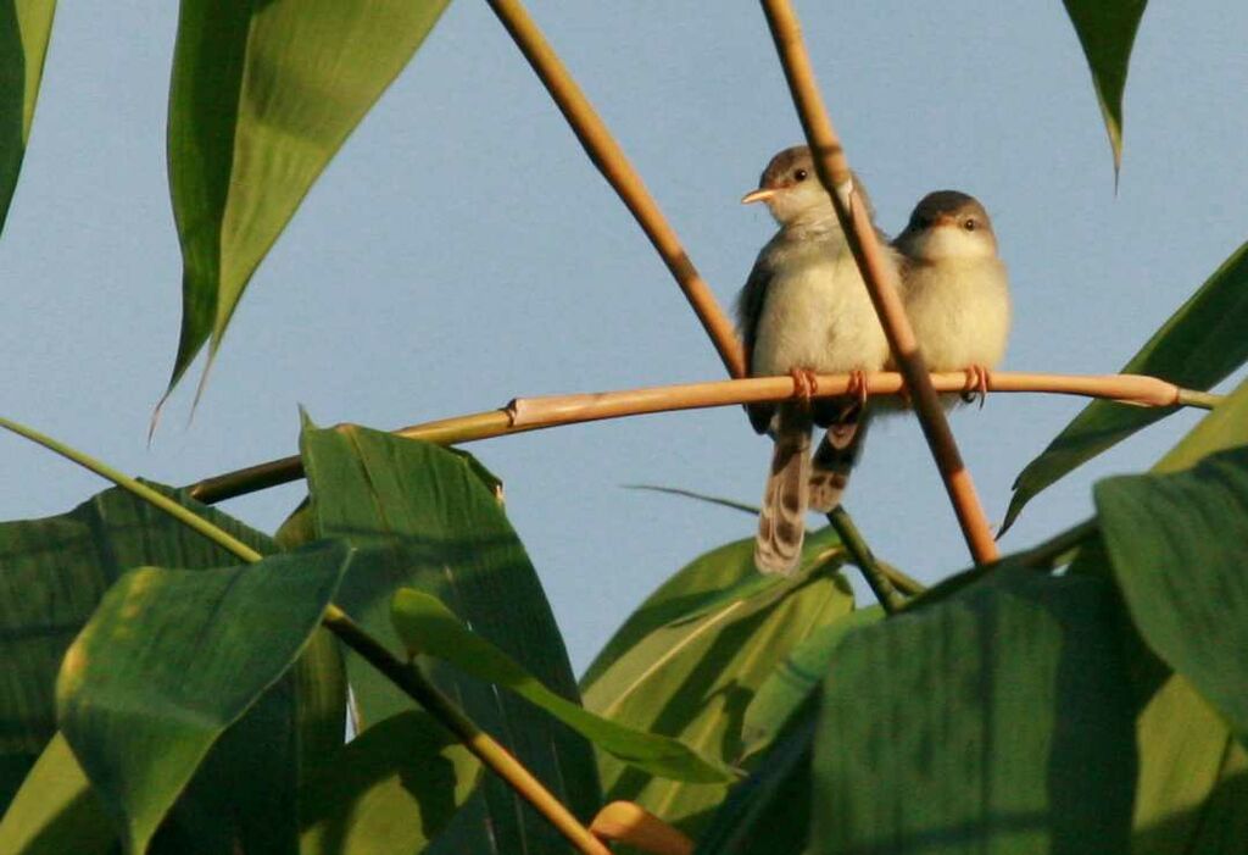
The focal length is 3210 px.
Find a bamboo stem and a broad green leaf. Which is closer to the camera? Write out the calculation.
Bamboo stem: pixel (697, 401), depth ≈ 88.0 cm
Broad green leaf: pixel (503, 673), depth ≈ 76.1 cm
Depths: 76.1 < 88.0
Answer: broad green leaf
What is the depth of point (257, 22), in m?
0.826
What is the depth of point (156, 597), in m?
0.753
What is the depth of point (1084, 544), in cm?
73.9
